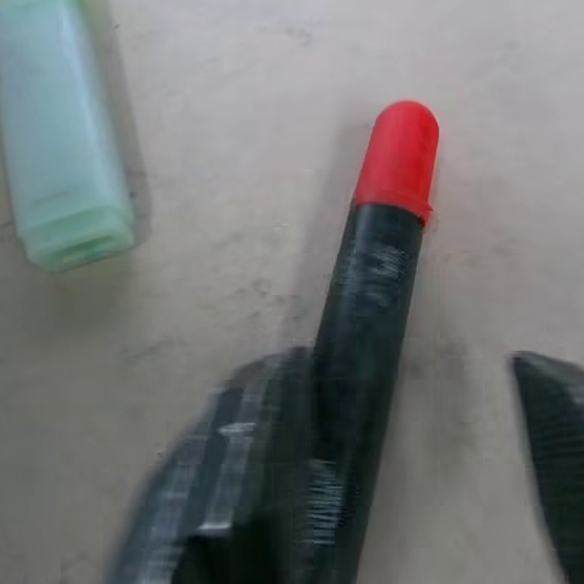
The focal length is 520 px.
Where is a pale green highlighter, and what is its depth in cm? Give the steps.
Position in the image: (70, 198)
Edges: (3, 138), (109, 119)
Size in pixels = sqrt((109 - 3)^2 + (138 - 119)^2) = 108 px
Real size ≈ 2.3 cm
Distance = focal length * real size / size in pixels = 520 * 2.3 / 108 = 11.1 cm
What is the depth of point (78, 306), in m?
0.113
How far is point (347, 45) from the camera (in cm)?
14.1
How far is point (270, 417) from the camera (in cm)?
7.0
